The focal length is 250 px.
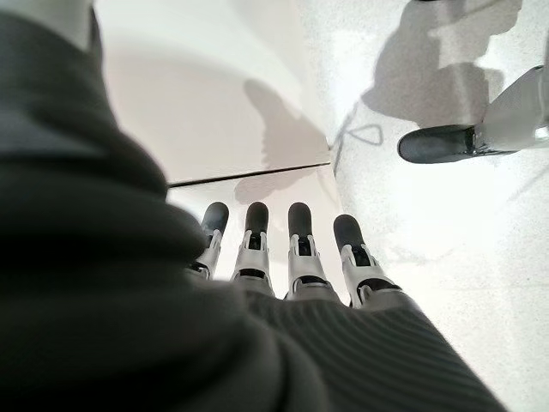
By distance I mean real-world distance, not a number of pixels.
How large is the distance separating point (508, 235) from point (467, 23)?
1.235ft

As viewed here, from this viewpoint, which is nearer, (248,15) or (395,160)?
(248,15)

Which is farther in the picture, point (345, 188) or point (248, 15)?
point (345, 188)

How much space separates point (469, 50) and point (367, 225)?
35.5 centimetres

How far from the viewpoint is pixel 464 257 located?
0.47 metres

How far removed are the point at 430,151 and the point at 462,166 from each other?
6.7 cm

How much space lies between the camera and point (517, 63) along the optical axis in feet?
1.32

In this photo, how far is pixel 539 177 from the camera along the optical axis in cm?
40.7

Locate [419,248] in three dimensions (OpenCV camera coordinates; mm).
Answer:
(327, 79, 499)

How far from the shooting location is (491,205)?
44.4cm

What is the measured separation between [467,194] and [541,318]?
0.25 meters

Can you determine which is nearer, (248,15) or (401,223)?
(248,15)

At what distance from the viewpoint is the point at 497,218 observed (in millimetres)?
442

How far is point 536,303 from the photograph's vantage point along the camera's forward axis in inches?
16.84

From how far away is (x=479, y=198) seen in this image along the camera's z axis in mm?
451

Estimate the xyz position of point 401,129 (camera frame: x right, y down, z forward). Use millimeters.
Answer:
(289, -155, 495)

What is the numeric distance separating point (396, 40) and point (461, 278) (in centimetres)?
46.9

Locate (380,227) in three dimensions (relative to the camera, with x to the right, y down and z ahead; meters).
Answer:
(0.262, 0.040, 0.524)

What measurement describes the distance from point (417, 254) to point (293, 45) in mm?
452

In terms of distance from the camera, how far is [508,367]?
454 mm

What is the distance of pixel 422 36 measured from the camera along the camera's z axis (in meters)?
0.46
